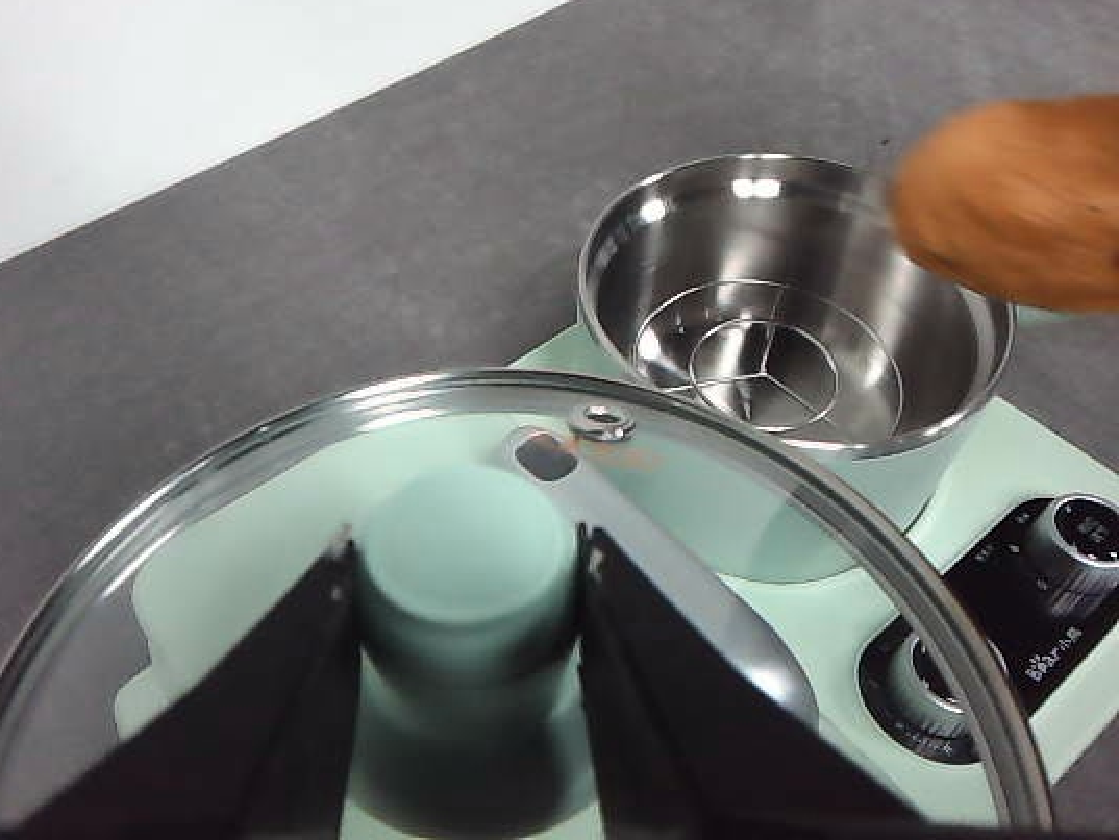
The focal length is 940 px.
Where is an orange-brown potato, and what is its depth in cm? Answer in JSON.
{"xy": [1005, 194], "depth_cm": 32.8}
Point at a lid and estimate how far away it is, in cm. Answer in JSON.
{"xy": [463, 480], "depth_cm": 12.8}
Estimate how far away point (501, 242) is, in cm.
59.1
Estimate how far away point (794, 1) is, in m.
0.765
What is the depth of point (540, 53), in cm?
73.5
